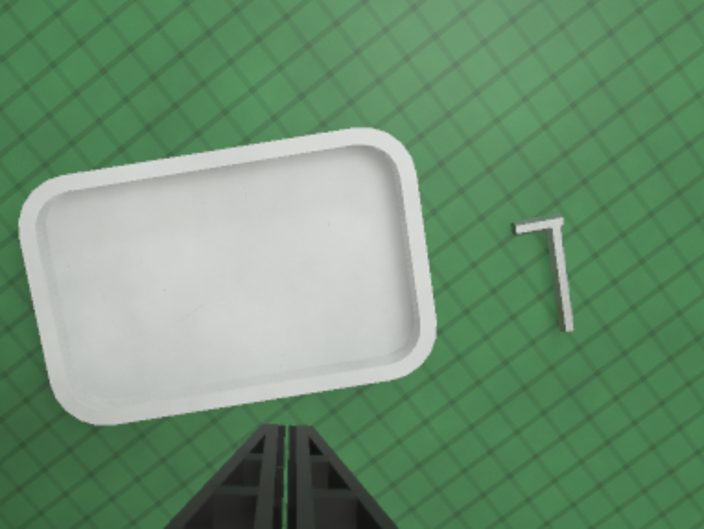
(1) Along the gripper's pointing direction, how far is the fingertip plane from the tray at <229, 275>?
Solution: 167mm.
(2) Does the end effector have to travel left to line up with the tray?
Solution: Yes.
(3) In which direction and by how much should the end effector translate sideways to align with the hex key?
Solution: Right: 131mm.
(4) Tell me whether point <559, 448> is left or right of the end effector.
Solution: Right.
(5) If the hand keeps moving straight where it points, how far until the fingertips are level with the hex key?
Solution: 170mm.
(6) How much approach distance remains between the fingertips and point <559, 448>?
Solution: 176mm.
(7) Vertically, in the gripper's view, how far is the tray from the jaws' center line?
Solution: Up: 7mm.
